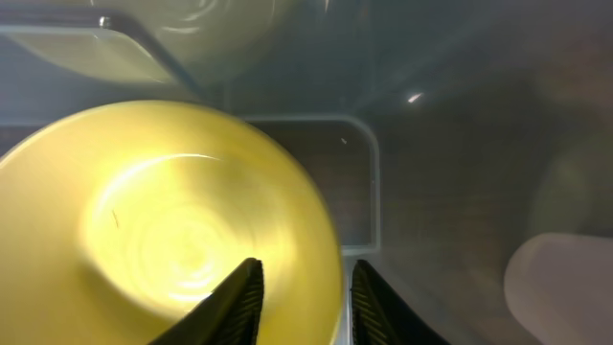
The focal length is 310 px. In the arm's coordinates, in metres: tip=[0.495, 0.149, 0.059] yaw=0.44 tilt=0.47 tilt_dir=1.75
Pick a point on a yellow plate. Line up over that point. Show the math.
Yellow plate: pixel (154, 193)
Spot straight below the gripper: (287, 241)
Offset right in the picture ≈ -0.059 m
Offset up in the picture ≈ 0.027 m
Picture right, in the arm's axes = (cos(yaw), sin(yaw)) = (cos(0.44), sin(0.44)) = (0.905, 0.426)
Picture up, in the arm's axes = (-sin(yaw), cos(yaw)) = (-0.426, 0.905)
Move = offset right × picture right + offset up × picture up = -0.059 × (0.905, 0.426) + 0.027 × (-0.426, 0.905) = (-0.065, -0.001) m
Target = tip + move = (0.495, 0.149) + (-0.065, -0.001) = (0.430, 0.148) m
Length of the move = √((-0.065)² + (-0.001)²) = 0.065 m
Already lined up (within 0.02 m)? 0.065 ≥ 0.02, so no
